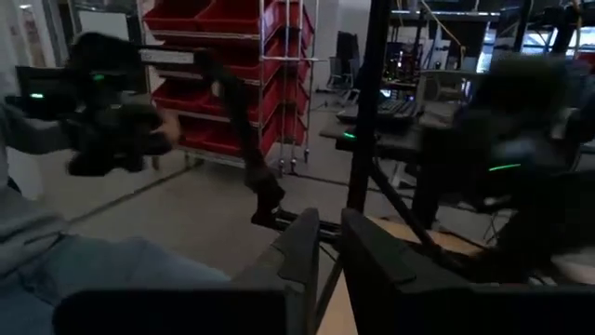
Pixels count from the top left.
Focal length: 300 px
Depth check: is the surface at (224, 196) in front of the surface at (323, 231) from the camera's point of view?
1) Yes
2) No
2
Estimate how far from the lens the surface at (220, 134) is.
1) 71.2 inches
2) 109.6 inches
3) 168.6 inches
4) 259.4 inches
2
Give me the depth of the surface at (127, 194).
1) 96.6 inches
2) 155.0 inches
1
